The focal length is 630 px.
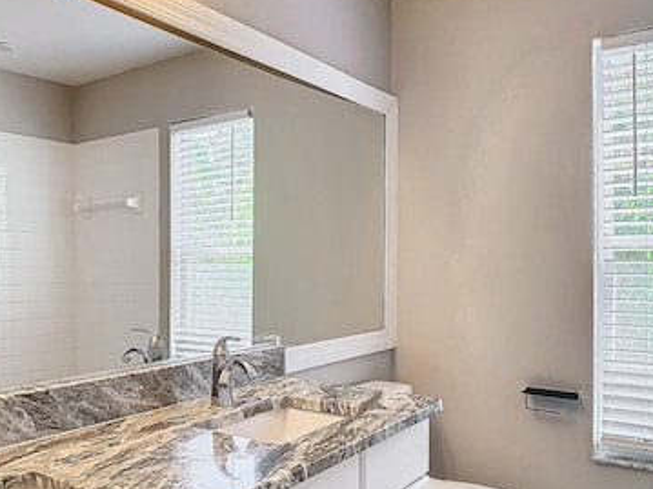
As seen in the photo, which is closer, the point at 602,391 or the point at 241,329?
the point at 241,329

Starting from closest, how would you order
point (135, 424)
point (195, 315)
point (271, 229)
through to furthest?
1. point (135, 424)
2. point (195, 315)
3. point (271, 229)

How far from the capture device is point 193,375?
177cm

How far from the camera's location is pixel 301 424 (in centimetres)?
174

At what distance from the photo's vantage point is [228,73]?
1.94 metres

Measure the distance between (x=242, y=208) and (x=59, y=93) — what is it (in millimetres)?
733

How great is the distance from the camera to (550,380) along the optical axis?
95.9 inches

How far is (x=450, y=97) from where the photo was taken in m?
2.67

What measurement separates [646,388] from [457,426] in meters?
0.71

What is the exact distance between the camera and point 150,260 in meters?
1.67

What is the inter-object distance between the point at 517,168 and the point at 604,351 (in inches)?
29.7

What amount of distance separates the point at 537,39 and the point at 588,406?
139 centimetres

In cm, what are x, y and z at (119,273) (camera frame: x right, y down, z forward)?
(-54, 8, 158)

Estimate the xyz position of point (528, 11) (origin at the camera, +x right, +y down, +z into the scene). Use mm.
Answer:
(760, -883, 2532)

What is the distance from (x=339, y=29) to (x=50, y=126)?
1.34 metres

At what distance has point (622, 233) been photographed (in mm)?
2368

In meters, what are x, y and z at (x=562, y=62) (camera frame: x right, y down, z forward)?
(0.86, -0.67, 2.46)

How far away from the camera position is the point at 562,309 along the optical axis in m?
2.42

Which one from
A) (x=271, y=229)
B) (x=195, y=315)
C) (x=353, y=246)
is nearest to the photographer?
(x=195, y=315)

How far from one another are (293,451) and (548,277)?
1500 millimetres

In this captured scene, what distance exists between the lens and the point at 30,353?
1.35 metres

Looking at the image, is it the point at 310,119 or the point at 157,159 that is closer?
the point at 157,159
